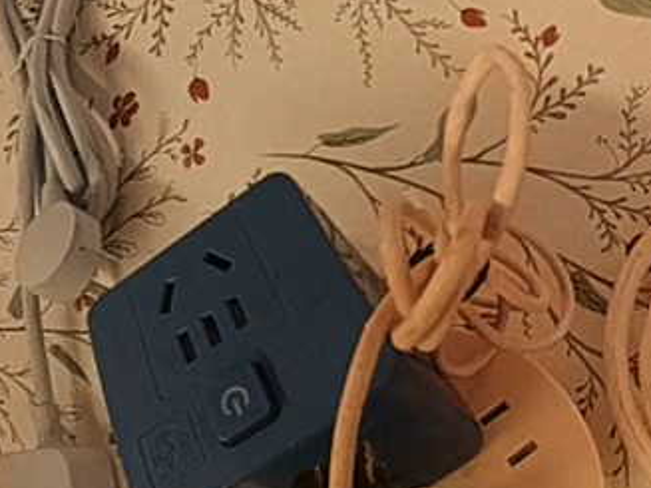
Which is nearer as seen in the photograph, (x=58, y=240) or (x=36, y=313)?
(x=58, y=240)

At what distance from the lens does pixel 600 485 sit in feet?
0.469

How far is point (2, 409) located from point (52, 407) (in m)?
0.046

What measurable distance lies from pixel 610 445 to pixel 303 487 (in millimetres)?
127

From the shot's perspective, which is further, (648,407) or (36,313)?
(36,313)

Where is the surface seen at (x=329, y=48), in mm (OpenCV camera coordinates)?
(1, -71, 239)

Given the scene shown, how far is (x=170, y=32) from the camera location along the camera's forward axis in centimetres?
27.4

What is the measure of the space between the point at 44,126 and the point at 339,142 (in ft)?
0.372

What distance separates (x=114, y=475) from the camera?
246mm

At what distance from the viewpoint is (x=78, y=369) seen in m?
0.263

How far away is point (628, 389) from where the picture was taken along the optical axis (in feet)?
0.554

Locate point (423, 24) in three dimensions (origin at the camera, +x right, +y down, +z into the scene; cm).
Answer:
(3.4, -7.6, 22.6)

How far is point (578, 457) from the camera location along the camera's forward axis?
144 millimetres

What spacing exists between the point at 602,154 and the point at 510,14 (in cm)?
5.8

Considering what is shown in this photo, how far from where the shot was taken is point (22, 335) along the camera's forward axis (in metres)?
0.279

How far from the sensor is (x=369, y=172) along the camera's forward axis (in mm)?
225

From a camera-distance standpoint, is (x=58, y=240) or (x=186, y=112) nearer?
(x=58, y=240)
